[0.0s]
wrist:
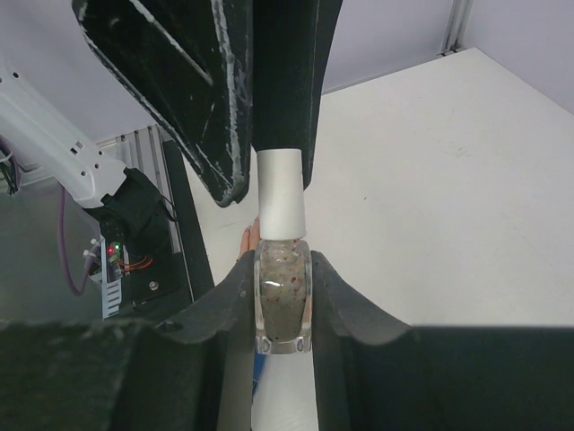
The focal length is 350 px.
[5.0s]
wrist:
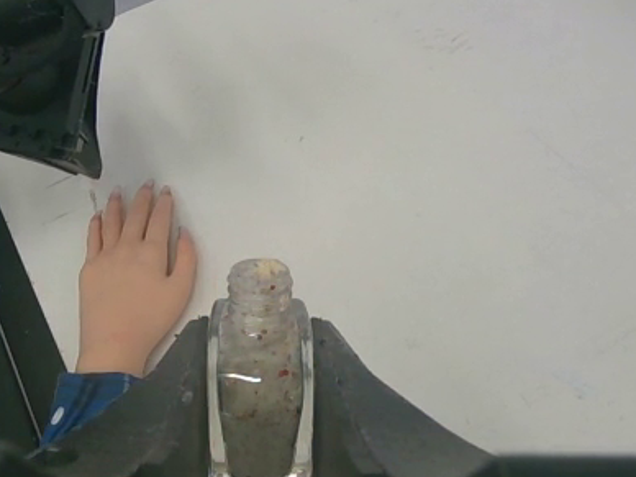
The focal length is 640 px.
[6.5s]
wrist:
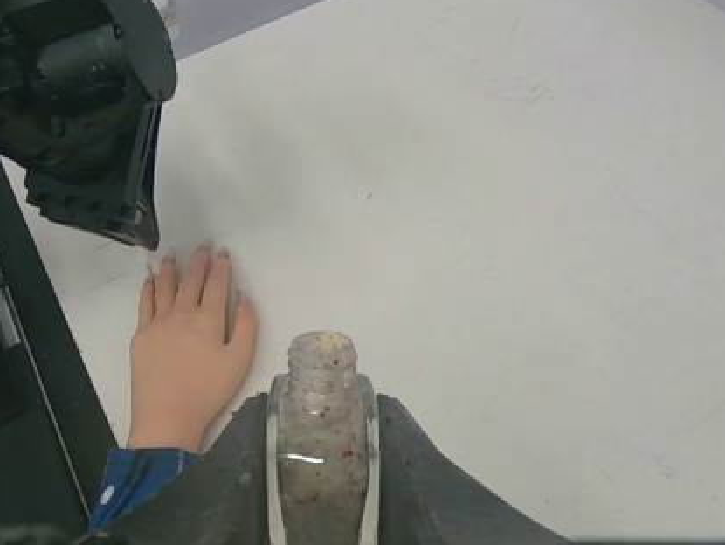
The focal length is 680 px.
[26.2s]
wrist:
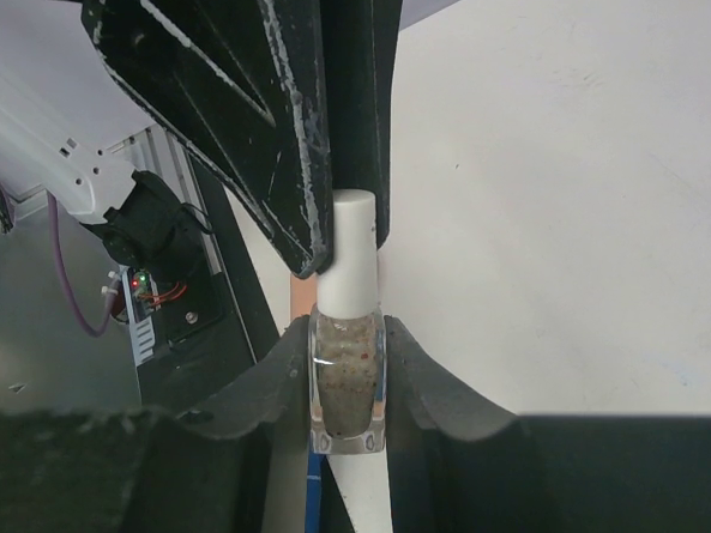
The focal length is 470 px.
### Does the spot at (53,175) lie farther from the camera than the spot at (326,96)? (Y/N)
Y.

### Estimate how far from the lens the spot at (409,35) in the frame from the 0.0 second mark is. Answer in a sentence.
The spot at (409,35) in the frame from the 0.0 second mark appears at a camera distance of 81.4 cm.

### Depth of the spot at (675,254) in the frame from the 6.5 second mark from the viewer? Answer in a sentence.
The distance from the camera to the spot at (675,254) in the frame from the 6.5 second mark is 54.3 cm.

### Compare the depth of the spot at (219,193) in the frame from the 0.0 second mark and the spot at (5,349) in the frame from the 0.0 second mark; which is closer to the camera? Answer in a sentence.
For the spot at (219,193) in the frame from the 0.0 second mark versus the spot at (5,349) in the frame from the 0.0 second mark, closer to the camera is the spot at (5,349) in the frame from the 0.0 second mark.

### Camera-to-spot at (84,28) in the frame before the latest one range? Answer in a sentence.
The scene depth at the spot at (84,28) in the frame before the latest one is 31.0 cm.

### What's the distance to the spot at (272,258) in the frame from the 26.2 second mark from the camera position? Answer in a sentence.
From the lens, the spot at (272,258) in the frame from the 26.2 second mark is about 55.8 cm away.

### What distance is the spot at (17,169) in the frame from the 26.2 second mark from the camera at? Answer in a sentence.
Seen from the camera, the spot at (17,169) in the frame from the 26.2 second mark lies at a depth of 71.2 cm.

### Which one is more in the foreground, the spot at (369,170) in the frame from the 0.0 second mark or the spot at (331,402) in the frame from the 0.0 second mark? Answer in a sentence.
Depth-wise, of the spot at (369,170) in the frame from the 0.0 second mark and the spot at (331,402) in the frame from the 0.0 second mark, the nearer is the spot at (331,402) in the frame from the 0.0 second mark.

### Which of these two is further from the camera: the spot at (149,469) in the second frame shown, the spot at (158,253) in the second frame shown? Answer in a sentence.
Out of the spot at (149,469) in the second frame shown and the spot at (158,253) in the second frame shown, the one further from the camera is the spot at (158,253) in the second frame shown.

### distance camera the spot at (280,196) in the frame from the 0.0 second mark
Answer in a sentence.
The spot at (280,196) in the frame from the 0.0 second mark has a depth from the camera of 12.1 cm.

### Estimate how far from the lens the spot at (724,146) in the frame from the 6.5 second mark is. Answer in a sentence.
Along the camera's viewing axis, the spot at (724,146) in the frame from the 6.5 second mark is 61.2 cm out.

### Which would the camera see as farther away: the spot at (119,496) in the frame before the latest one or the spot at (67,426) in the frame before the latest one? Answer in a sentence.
Of the spot at (119,496) in the frame before the latest one and the spot at (67,426) in the frame before the latest one, the one with the larger depth is the spot at (67,426) in the frame before the latest one.

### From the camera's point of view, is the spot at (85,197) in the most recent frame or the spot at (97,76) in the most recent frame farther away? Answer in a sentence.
Between the spot at (97,76) in the most recent frame and the spot at (85,197) in the most recent frame, the one lying at greater depth is the spot at (97,76) in the most recent frame.

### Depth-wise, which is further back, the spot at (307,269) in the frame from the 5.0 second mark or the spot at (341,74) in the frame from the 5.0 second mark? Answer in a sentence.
Depth comparison of the spot at (307,269) in the frame from the 5.0 second mark and the spot at (341,74) in the frame from the 5.0 second mark: the farther is the spot at (341,74) in the frame from the 5.0 second mark.

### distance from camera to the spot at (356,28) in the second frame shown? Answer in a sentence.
The distance between the lens and the spot at (356,28) in the second frame shown is 69.9 cm.

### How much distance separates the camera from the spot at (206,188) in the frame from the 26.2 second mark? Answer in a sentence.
Judging by eye, the spot at (206,188) in the frame from the 26.2 second mark is 65.5 cm from the camera.

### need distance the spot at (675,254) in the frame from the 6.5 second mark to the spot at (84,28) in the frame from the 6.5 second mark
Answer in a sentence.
In the real scene, the spot at (675,254) in the frame from the 6.5 second mark and the spot at (84,28) in the frame from the 6.5 second mark are separated by 44.6 cm, point to point.

